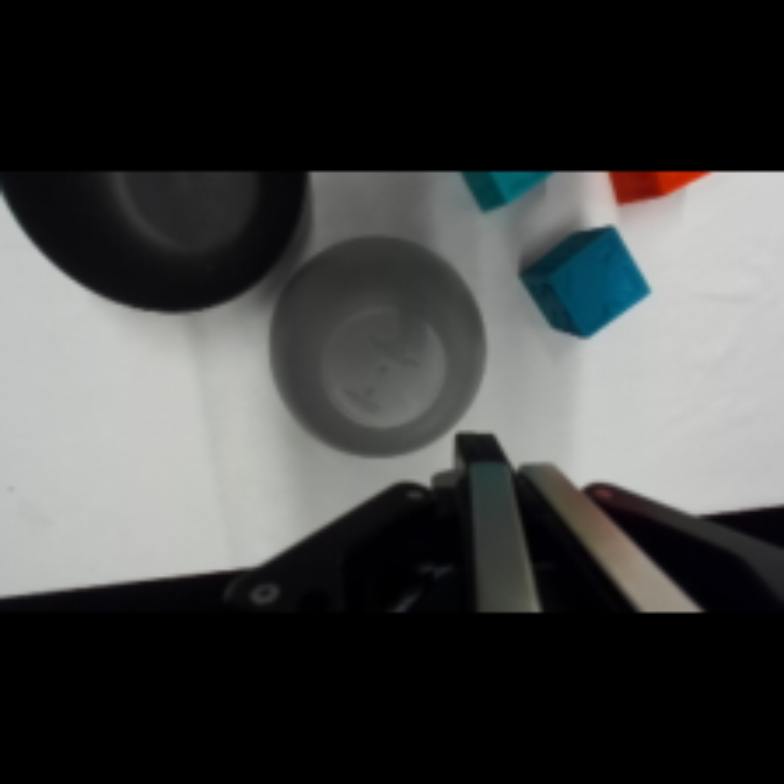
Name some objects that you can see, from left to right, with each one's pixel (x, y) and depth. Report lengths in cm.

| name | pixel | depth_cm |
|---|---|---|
| black bowl | [138, 239] | 30.3 |
| gray bowl | [379, 348] | 28.6 |
| blue cube | [589, 281] | 29.9 |

